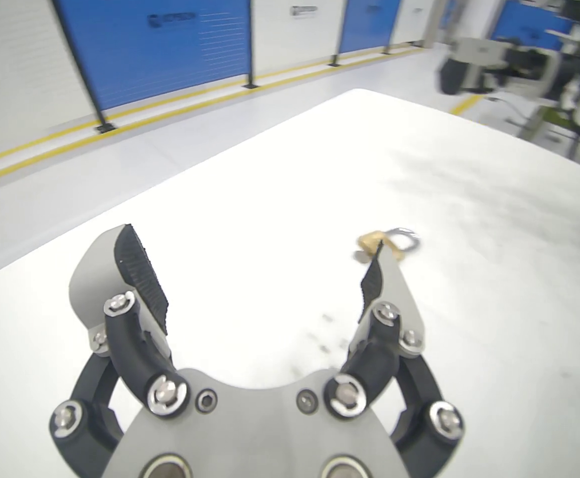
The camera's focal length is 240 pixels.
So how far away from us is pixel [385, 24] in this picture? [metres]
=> 3.26
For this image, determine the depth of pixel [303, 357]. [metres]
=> 0.20
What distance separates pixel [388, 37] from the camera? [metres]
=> 3.49
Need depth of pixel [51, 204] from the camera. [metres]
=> 1.10
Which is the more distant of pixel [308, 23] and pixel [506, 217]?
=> pixel [308, 23]
